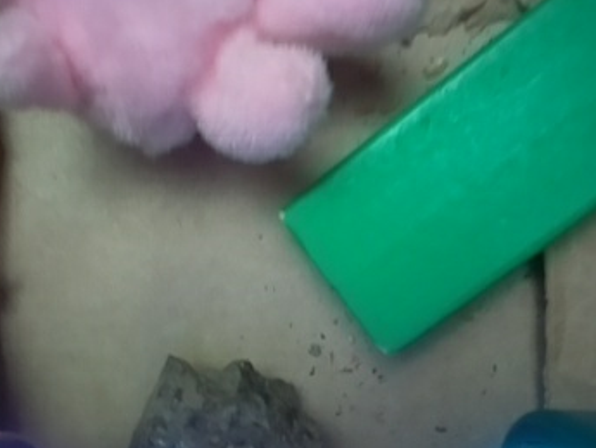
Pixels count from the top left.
Tell me the distance from the viewpoint to the surface at 0,38. A rough figure will do.

Around 7 cm

Do you have the flat green block in sight? Write 1 for yes and 0 for no.

1

What's the depth to the surface at 448,313? A rough figure will do.

Around 9 cm

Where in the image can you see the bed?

Not in view

